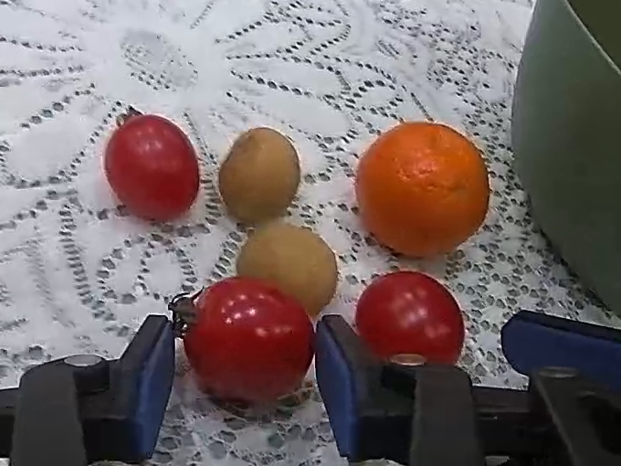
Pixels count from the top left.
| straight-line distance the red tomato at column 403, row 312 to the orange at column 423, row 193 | 4.2 cm |
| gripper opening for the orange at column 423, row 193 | 4.3 cm |
